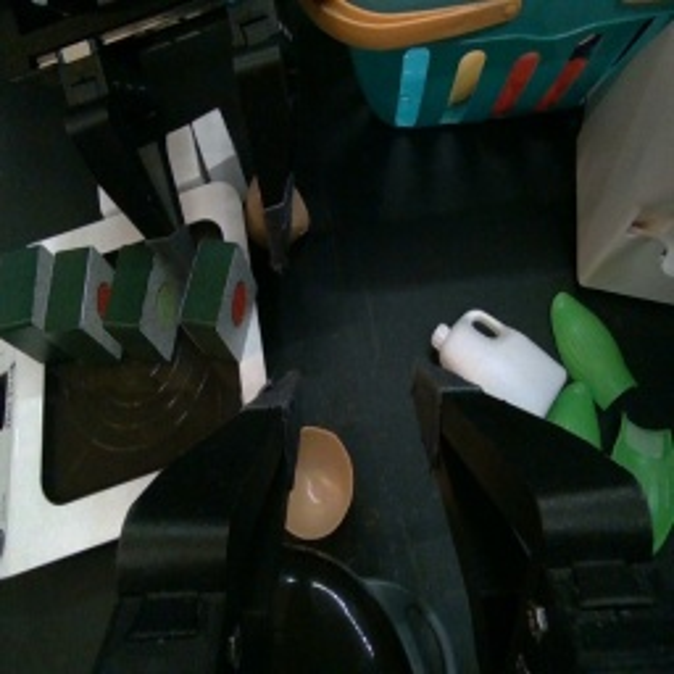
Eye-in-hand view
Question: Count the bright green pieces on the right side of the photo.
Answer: Three

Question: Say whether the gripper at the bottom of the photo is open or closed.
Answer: The gripper is open.

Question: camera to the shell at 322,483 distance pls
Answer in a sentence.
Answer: The distance from the camera to the shell at 322,483 is 9.1 inches.

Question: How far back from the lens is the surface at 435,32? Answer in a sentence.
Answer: Relative to the camera, the surface at 435,32 sits at a depth of 9.3 inches.

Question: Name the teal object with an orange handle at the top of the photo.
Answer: A toy basket

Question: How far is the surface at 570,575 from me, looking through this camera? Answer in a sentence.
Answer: From the viewpoint of this photo, the surface at 570,575 is 2.7 inches away.

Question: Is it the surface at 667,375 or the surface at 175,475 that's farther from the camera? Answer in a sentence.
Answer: Between the surface at 667,375 and the surface at 175,475, the greater distance from the camera belongs to the surface at 667,375.

